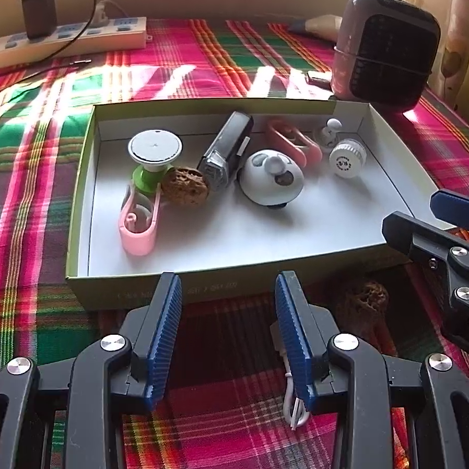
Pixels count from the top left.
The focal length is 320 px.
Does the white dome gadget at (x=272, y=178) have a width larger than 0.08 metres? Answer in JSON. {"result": false}
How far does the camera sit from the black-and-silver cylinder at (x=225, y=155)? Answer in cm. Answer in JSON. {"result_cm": 20.6}
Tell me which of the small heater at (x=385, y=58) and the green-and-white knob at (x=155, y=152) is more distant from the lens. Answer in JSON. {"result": "small heater"}
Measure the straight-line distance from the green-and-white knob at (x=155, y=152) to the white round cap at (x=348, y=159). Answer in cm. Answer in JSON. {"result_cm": 14.1}
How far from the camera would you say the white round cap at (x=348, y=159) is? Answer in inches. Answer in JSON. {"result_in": 9.1}
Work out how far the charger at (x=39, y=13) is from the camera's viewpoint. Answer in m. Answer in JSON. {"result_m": 0.319}
